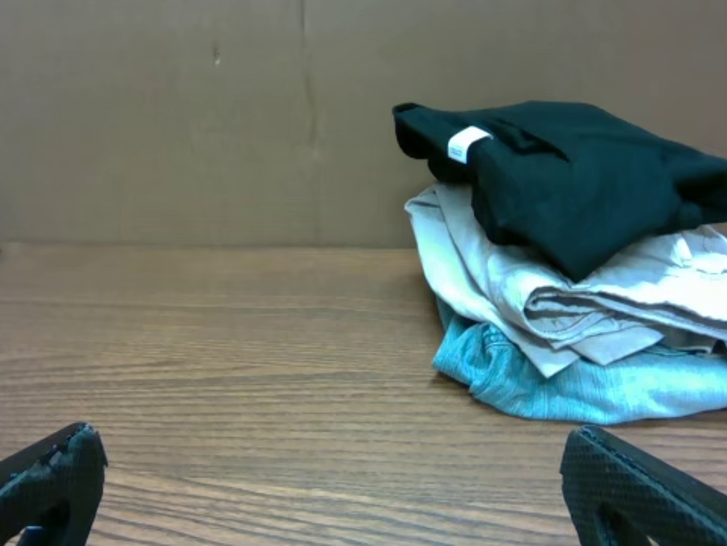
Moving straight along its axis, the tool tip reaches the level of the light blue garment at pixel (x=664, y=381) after 202 mm.
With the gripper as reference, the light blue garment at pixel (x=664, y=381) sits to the right.
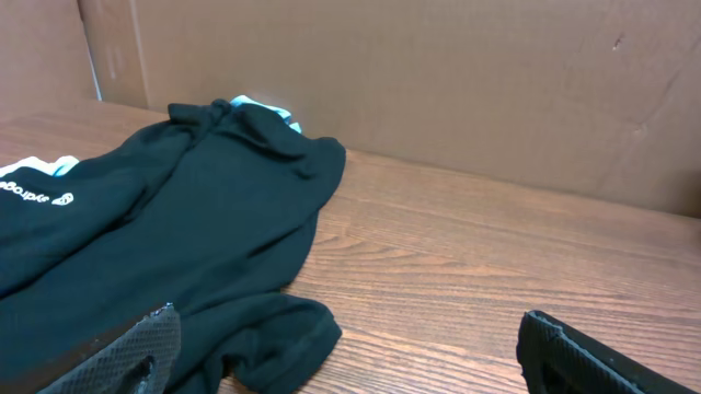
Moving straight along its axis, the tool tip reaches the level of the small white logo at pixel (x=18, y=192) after 242 mm.
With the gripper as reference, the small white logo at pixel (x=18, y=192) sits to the left.
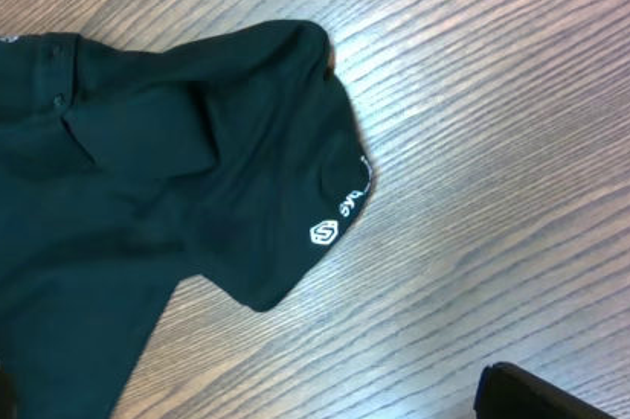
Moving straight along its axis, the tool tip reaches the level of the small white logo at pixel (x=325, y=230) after 210 mm.
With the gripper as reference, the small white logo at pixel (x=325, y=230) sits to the right.
